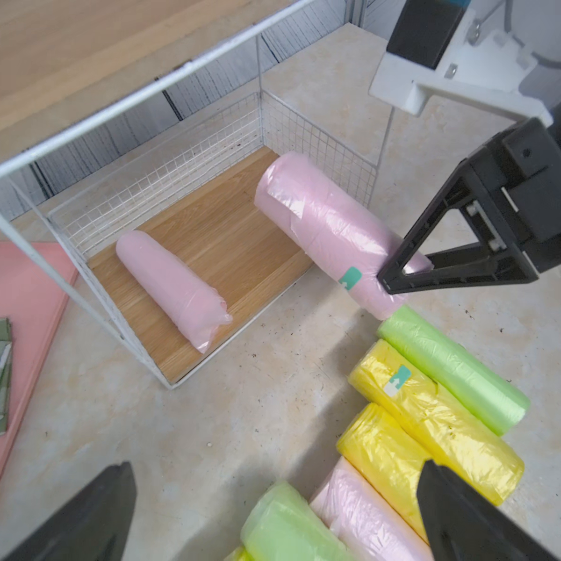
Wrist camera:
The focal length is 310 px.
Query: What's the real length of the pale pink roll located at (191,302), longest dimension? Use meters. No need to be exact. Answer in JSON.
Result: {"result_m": 0.14}
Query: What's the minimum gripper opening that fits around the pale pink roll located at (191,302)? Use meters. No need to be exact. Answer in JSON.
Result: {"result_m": 0.04}
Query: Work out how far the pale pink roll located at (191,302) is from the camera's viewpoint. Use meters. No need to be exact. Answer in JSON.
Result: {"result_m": 0.29}
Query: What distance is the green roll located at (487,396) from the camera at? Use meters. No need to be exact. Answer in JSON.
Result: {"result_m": 0.26}
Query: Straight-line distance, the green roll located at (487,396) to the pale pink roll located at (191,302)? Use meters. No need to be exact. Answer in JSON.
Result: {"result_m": 0.26}
